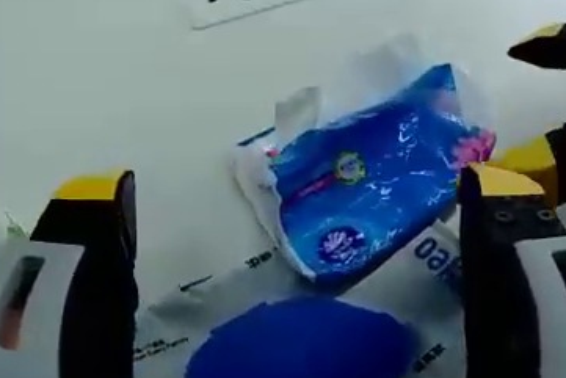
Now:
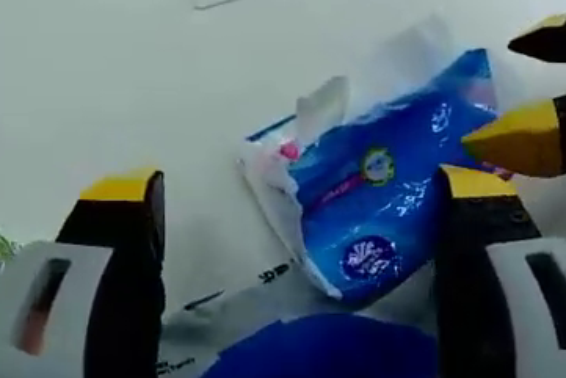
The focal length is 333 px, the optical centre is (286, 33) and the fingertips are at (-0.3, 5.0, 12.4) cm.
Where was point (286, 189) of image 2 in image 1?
[269, 185]
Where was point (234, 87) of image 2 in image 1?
[225, 99]
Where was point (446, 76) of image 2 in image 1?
[414, 88]
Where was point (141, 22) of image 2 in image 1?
[141, 40]
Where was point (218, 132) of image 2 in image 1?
[209, 139]
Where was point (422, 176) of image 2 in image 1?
[390, 176]
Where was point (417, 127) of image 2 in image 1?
[386, 134]
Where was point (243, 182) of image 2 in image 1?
[234, 181]
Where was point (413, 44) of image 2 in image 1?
[385, 60]
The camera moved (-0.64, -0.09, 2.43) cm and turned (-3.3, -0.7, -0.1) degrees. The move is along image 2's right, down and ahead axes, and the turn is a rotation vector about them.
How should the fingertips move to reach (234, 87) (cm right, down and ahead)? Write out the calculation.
Same point in image 1: (225, 99)
Lens distortion: small
Corrected for the turn = (225, 99) rotated by (3.3, 0.7, 0.1) degrees = (230, 79)
Disparity in y = 79 - 87 = -8 px, too small to triangulate
Depth by eye ≈ 20.6 cm
Right of the camera = (x - centre x) × depth / focal length = (234 - 286) × 20.6 / 333 = -3.2 cm
Down from the camera = (y - centre y) × depth / focal length = (87 - 33) × 20.6 / 333 = 3.3 cm
From the fingertips = (right, down, depth) - fingertips = (-3.2, 3.3, 20.6) - (-0.3, 5.0, 12.4) = (-2.9, -1.7, 8.2) cm
Would the fingertips close on that exact spot? no
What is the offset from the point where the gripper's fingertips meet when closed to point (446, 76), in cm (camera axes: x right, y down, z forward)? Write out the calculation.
Same point in image 1: (414, 88)
Lens distortion: too large to triangulate
Depth by eye ≈ 16.0 cm
Right of the camera ≈ 8.4 cm
Down from the camera ≈ 2.2 cm
From the fingertips = (right, down, depth) - fingertips = (8.4, 2.2, 16.0) - (-0.3, 5.0, 12.4) = (8.7, -2.8, 3.6) cm
Would the fingertips close on that exact spot? no
